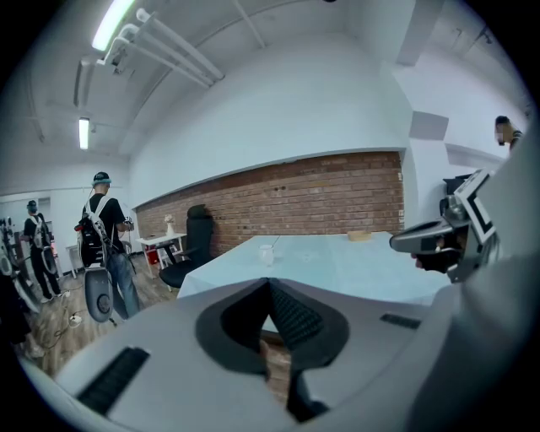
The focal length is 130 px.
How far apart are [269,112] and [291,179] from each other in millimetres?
647

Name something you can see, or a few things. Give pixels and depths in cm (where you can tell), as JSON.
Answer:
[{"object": "person", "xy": [115, 216]}, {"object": "black chair", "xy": [195, 236], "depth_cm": 142.2}]

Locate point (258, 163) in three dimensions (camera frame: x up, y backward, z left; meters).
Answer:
(0.460, -1.053, 0.099)

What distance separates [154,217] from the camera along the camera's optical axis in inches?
85.25

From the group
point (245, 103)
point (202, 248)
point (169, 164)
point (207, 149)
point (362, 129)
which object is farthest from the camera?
point (169, 164)

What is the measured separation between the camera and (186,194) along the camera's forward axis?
1.65 meters

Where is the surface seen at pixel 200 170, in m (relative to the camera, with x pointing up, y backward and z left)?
(0.525, -1.319, 0.804)

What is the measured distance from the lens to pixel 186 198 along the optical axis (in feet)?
5.43

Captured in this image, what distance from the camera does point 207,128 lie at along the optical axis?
1225mm

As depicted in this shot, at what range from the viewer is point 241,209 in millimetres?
1324

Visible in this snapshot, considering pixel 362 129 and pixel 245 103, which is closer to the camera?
pixel 362 129

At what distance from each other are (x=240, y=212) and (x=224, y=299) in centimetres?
129.6

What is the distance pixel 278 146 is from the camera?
3.185ft

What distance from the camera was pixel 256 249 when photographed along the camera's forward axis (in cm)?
87.9

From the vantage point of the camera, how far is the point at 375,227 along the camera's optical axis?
0.89 metres

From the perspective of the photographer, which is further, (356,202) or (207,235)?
(207,235)

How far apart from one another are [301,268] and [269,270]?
149mm

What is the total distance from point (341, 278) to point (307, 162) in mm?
938
